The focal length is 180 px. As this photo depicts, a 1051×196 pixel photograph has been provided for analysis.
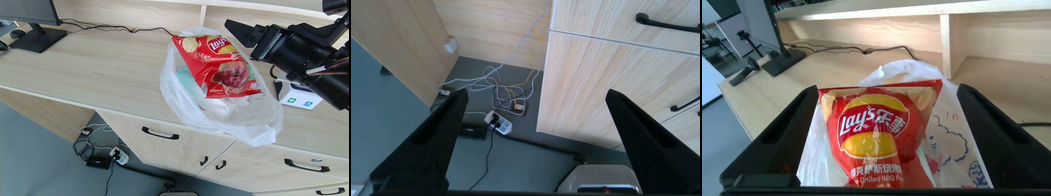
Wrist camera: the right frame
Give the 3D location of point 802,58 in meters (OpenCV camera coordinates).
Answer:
(-0.336, -0.181, 0.814)

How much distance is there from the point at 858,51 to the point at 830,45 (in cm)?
22.4

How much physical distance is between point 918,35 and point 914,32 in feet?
0.049

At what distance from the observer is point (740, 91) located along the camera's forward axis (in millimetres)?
746

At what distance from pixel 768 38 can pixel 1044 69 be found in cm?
84.7

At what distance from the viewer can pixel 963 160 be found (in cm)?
26.4

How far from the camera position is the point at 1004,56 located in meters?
0.404

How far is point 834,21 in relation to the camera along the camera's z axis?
77.1 centimetres

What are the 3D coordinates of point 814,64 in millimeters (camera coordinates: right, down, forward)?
(-251, -138, 732)

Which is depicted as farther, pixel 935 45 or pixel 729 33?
pixel 729 33

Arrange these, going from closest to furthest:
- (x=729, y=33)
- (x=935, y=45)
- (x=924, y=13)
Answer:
(x=924, y=13), (x=935, y=45), (x=729, y=33)

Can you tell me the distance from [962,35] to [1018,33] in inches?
4.07

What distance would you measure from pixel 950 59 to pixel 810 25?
792mm

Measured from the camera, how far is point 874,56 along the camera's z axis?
0.644m

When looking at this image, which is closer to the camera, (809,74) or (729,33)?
(809,74)

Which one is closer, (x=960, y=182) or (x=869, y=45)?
(x=960, y=182)

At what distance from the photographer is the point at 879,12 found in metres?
0.396

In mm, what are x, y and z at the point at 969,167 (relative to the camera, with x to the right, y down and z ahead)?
(134, 101, 256)

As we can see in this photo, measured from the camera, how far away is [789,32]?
3.461ft

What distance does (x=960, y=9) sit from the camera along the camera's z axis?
0.964 feet

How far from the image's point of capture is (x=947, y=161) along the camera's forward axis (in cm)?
26.8

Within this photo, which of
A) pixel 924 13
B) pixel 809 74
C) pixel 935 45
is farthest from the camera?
pixel 809 74

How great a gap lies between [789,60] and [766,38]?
12.7cm
